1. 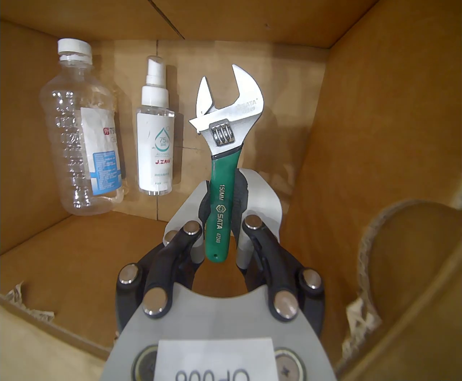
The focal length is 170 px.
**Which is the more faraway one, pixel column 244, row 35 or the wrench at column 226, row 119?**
pixel column 244, row 35

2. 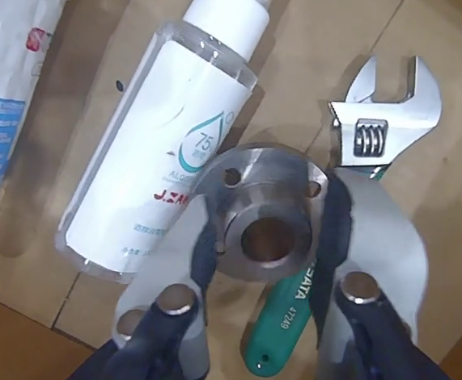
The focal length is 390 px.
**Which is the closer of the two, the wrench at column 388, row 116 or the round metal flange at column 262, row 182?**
round metal flange

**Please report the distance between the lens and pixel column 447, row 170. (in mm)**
159

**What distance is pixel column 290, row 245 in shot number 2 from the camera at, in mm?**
121

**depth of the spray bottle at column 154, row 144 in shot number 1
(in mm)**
177

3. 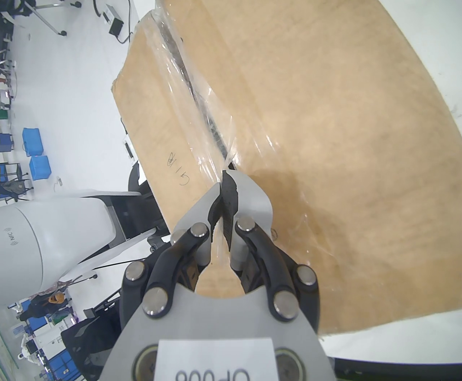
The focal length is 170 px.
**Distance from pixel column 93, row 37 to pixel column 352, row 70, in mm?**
2302

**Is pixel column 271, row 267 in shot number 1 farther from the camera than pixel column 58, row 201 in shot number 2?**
no

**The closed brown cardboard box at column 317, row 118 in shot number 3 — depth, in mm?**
100

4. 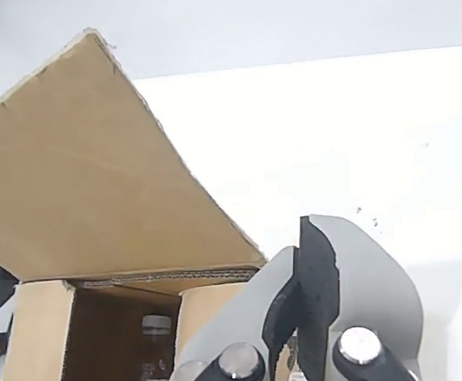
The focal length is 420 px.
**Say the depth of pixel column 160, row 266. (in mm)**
259

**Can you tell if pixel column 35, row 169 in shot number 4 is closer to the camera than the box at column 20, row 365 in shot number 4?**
yes

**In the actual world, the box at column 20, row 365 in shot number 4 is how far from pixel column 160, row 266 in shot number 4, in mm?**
192

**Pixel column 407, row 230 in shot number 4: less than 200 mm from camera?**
no

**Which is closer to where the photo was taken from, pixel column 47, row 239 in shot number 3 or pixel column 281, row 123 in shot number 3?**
pixel column 281, row 123 in shot number 3

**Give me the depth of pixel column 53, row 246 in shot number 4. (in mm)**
291

